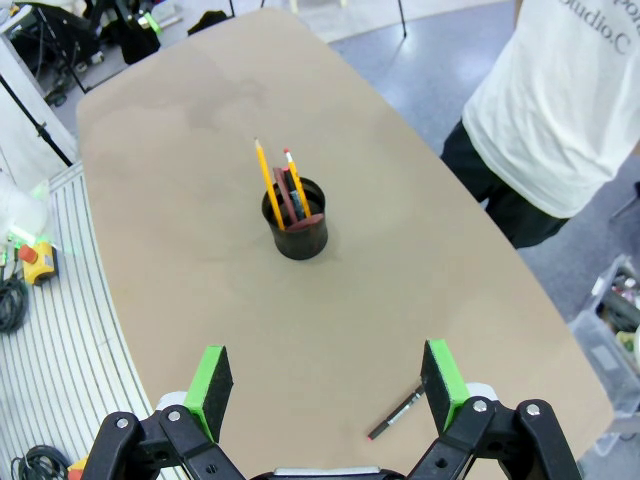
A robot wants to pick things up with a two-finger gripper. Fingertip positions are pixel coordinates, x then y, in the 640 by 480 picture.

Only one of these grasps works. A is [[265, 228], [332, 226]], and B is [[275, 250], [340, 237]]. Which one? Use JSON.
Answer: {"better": "A", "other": "slips"}

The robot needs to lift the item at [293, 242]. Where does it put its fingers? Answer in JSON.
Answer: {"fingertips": [[267, 239], [332, 226]]}

